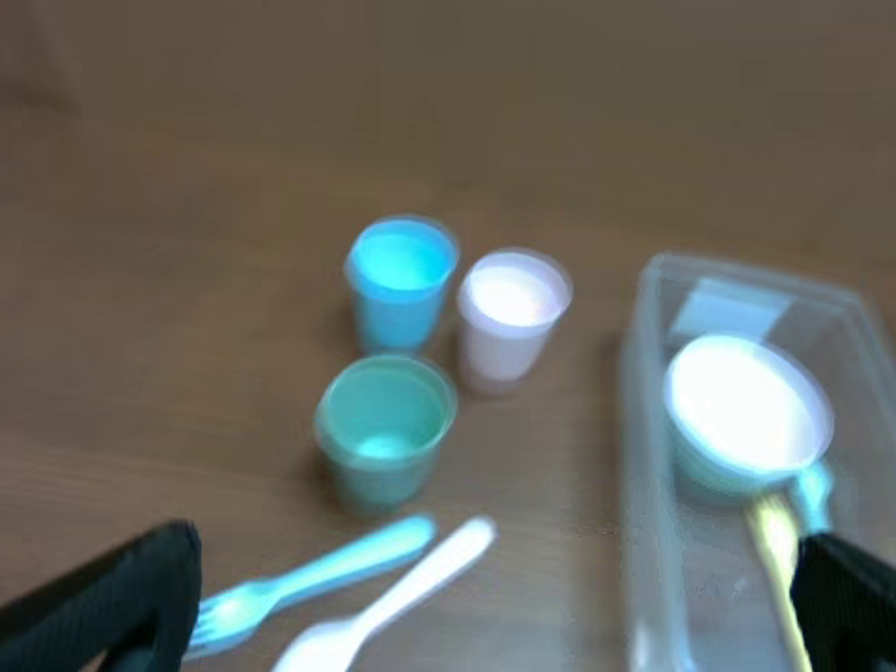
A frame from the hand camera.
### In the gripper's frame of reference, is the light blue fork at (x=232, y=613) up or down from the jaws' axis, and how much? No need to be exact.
down 23 centimeters

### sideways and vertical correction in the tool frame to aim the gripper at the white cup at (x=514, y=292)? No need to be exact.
right 1 centimeter, down 11 centimeters

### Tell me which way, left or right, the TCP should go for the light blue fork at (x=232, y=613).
left

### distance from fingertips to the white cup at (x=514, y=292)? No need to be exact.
~40 centimeters

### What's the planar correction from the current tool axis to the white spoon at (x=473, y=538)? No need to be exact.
left 2 centimeters, down 23 centimeters

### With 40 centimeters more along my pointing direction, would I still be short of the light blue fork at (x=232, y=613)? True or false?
false

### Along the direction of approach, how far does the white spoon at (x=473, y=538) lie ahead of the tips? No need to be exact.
~23 centimeters

